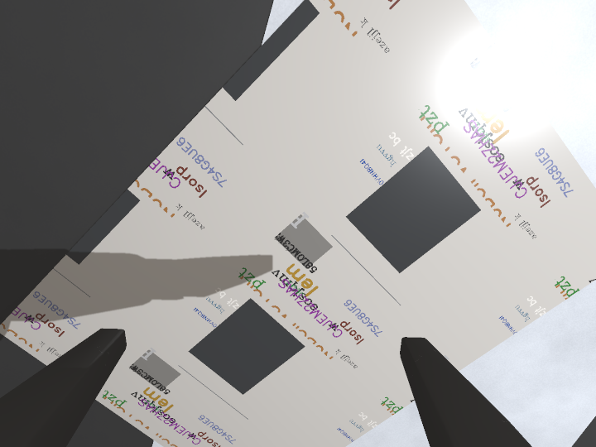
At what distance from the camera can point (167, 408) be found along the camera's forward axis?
24.5 cm

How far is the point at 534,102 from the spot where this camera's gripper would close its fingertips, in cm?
16.4

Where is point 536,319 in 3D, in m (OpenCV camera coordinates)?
(0.138, 0.055, 0.221)

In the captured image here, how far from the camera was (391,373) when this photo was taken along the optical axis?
0.235 metres

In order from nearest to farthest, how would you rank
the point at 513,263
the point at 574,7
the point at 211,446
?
the point at 574,7 < the point at 513,263 < the point at 211,446

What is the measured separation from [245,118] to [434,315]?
0.151m

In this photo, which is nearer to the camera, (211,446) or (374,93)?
(374,93)

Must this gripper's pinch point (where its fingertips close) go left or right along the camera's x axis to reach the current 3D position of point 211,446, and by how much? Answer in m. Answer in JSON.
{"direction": "left", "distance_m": 0.046}

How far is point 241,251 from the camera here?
0.207 meters

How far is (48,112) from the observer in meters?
0.183

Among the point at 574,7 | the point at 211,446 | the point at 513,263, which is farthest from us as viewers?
the point at 211,446

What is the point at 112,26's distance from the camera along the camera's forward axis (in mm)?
170

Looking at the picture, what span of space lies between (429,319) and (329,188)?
0.098 m

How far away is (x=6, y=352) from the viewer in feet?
0.759

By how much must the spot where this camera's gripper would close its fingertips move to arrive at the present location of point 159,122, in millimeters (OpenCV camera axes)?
(-55, -87, 59)

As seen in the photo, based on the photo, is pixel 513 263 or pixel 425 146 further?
pixel 513 263

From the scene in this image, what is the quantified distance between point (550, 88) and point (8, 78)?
0.251m

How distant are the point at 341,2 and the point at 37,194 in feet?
0.576

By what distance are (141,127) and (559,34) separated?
0.196 m

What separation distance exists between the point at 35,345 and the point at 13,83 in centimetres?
14.8

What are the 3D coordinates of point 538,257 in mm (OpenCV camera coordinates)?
(130, 18, 208)

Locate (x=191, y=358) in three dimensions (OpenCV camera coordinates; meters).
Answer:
(-0.064, 0.081, 0.231)

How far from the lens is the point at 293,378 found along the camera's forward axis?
237 mm

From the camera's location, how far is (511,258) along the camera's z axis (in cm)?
20.8

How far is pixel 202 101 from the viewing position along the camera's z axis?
0.181m
